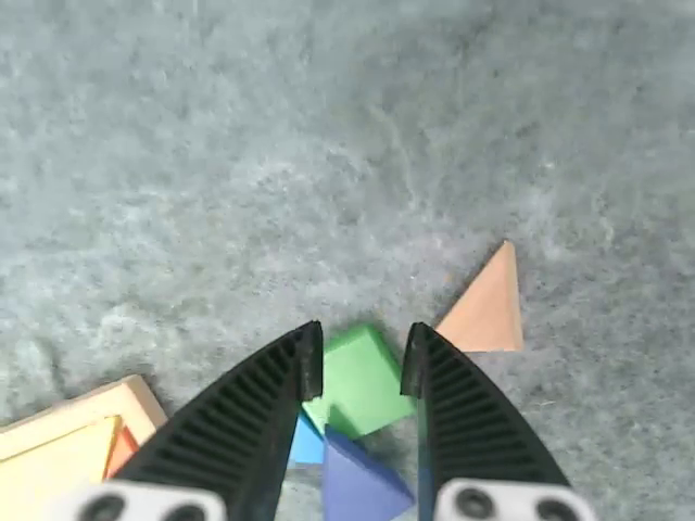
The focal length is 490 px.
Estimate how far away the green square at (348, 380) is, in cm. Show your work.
Actual size ≈ 3.6 cm
Endpoints: (330, 341), (372, 431)
Apparent size = sqrt((372 - 330)^2 + (431 - 341)^2) = 99 px
Depth = focal length * actual size / apparent size = 490 * 3.6 / 99 = 17.8 cm
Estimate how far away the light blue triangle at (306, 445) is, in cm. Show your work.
Actual size ≈ 1.7 cm
Endpoints: (306, 462), (308, 417)
Apparent size = sqrt((308 - 306)^2 + (462 - 417)^2) = 45 px
Depth = focal length * actual size / apparent size = 490 * 1.7 / 45 = 18.5 cm
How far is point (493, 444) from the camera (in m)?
0.088
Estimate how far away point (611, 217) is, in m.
0.154
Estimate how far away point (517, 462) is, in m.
0.084
